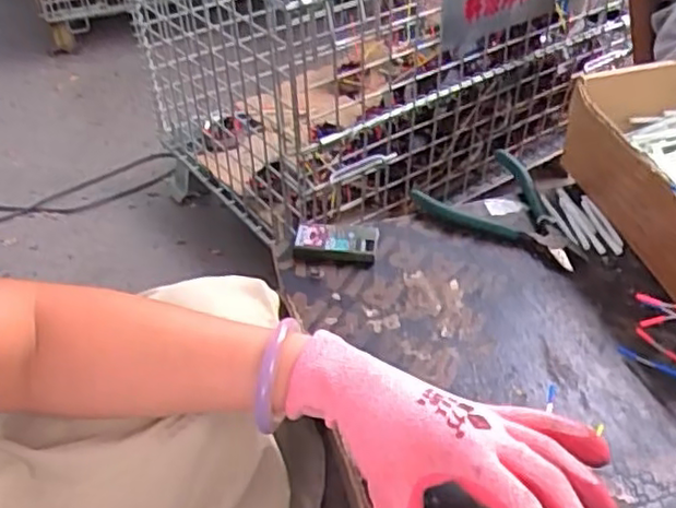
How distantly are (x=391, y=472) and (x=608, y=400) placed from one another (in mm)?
181

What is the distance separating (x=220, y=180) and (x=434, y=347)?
3.146 feet

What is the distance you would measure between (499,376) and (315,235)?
191mm

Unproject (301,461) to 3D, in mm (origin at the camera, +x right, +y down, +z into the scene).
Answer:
(-30, 171, 596)

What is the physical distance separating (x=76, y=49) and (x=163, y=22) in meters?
0.838

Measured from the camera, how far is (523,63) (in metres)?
1.246

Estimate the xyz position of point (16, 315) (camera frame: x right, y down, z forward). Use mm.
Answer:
(-187, 36, 421)

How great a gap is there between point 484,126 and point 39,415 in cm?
101.6

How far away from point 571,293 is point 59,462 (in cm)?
38.1

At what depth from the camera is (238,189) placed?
1.365 meters

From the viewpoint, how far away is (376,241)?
0.586m

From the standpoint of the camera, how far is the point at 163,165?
1680mm

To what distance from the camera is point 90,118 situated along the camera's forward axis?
1933 millimetres

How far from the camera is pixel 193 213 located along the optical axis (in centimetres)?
157.8

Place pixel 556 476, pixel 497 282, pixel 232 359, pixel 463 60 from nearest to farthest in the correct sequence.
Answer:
pixel 556 476, pixel 232 359, pixel 497 282, pixel 463 60

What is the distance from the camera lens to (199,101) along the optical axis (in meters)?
1.431

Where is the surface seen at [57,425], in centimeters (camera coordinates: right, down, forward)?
(-17.4, 10.6, 44.8)

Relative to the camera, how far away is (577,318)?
537mm

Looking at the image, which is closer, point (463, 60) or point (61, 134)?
point (463, 60)

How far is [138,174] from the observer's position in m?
1.672

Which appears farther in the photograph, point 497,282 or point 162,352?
point 497,282

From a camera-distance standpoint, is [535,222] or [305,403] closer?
[305,403]

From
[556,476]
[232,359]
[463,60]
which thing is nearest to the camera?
[556,476]
